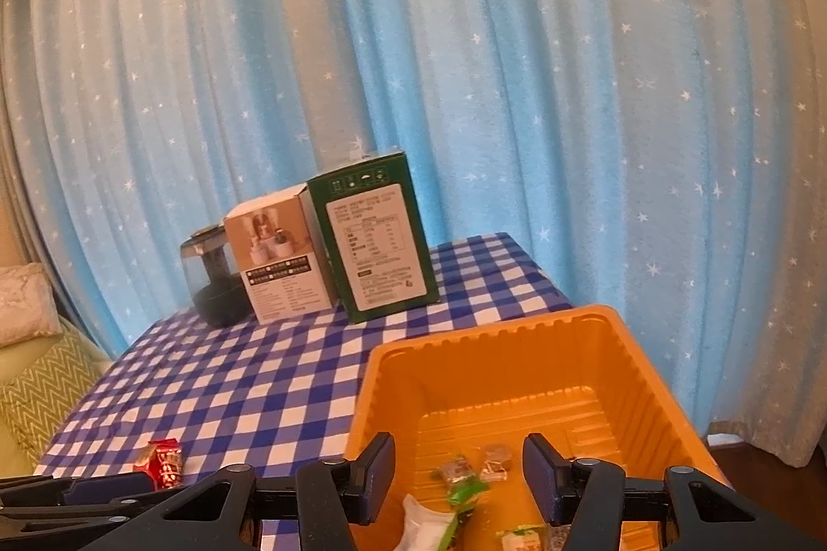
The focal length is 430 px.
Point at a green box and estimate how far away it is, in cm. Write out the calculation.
Pixel: (365, 202)
Opposite edges: (326, 249), (421, 224)
Apparent size = sqrt((421 - 326)^2 + (249 - 224)^2) = 98 px
Actual size: about 12.3 cm
Depth = focal length * actual size / apparent size = 430 * 12.3 / 98 = 54.0 cm
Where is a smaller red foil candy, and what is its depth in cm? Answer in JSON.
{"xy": [161, 459], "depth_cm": 34.8}
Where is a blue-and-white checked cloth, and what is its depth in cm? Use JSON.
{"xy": [266, 397], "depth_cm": 45.0}
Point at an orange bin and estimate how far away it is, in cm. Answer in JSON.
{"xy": [569, 376], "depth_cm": 36.7}
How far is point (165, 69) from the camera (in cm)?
68.7
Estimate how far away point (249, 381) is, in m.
0.485
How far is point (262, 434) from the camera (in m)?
0.397
